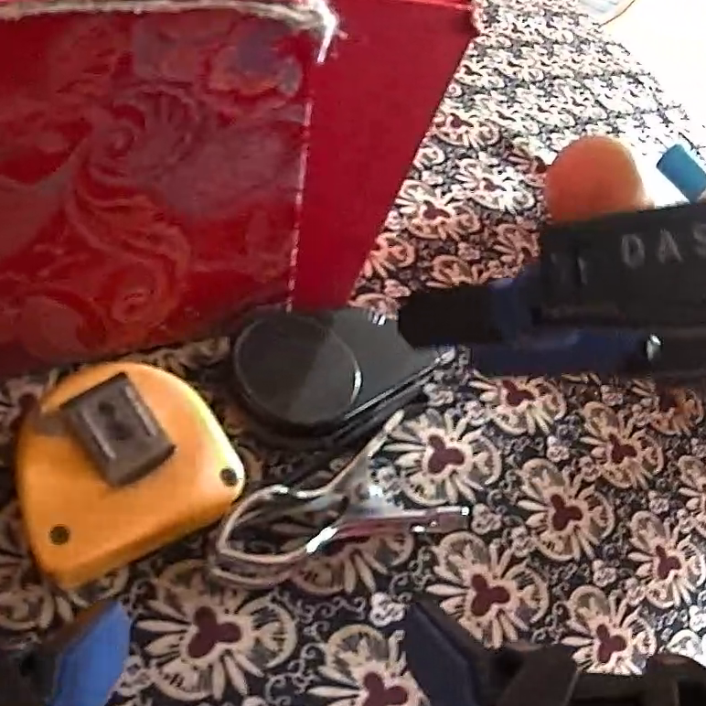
Which is nearer the left edge of the frame, the metal clip or the yellow tape measure?
the yellow tape measure
If a tool must reach the yellow tape measure from the side facing the metal clip, is that left or right, from the camera's view?
right
